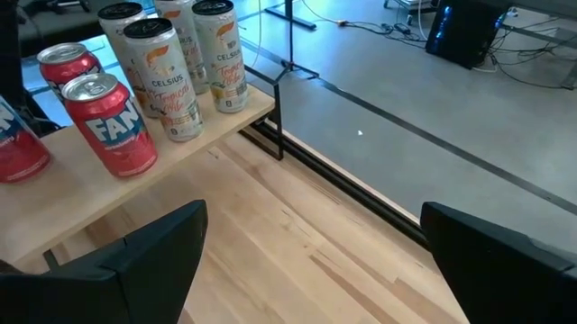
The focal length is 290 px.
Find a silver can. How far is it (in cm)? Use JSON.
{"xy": [151, 32], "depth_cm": 32.2}
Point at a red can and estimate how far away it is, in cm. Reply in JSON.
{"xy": [67, 61], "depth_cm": 35.0}
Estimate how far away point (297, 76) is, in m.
2.451
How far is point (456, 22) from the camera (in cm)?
242.9
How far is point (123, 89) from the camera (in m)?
0.321
